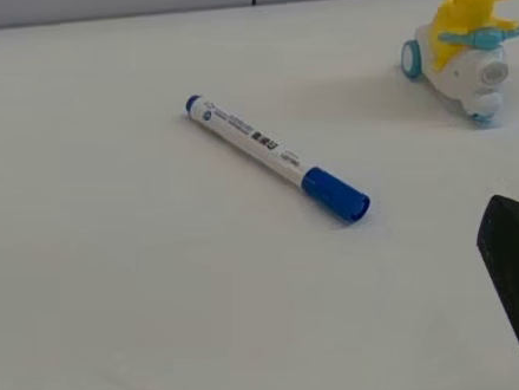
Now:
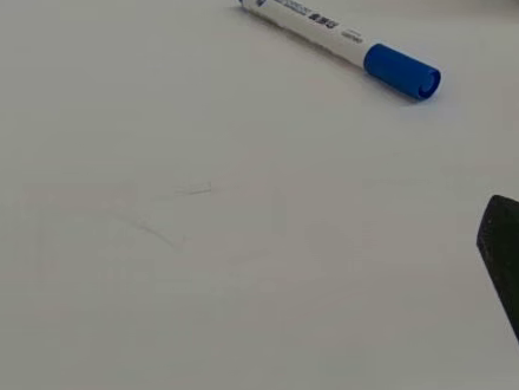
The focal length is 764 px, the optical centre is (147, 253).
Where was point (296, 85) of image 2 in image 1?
[242, 207]
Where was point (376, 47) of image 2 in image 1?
[313, 171]
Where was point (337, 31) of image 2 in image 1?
[277, 152]
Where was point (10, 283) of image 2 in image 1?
out of view
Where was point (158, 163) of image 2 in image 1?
[120, 301]
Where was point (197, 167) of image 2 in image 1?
[155, 304]
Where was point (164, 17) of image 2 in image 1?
[118, 128]
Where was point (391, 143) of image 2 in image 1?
[326, 271]
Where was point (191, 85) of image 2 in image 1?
[146, 209]
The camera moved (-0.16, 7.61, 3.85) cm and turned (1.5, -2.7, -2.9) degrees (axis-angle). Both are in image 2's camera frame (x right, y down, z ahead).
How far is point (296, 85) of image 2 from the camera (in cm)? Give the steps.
In image 1: (242, 207)
Lens distortion: small
With the camera's turn undone = (242, 207) rotated by (-1.5, 2.7, 2.9) degrees = (280, 233)
Parallax in y = 233 - 85 = 148 px
Pixels from centre = 233 - 253 = -20 px
Depth = (focal length × move down - pixels from centre × move ahead) / parallax = (764 × 7.61 - (-20) × 3.85) / 148 = (5814.04 - (-77)) / 148 = 5891.04 / 148 = 39.8 cm
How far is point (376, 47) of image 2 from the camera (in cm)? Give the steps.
In image 1: (313, 171)
Lens distortion: small
With the camera's turn undone = (313, 171) rotated by (-1.5, 2.7, 2.9) degrees = (354, 200)
Parallax in y = 200 - 47 = 153 px
Pixels from centre = 200 - 253 = -53 px
Depth = (focal length × move down - pixels from centre × move ahead) / parallax = (764 × 7.61 - (-53) × 3.85) / 153 = (5814.04 - (-204.05)) / 153 = 6018.09 / 153 = 39.3 cm
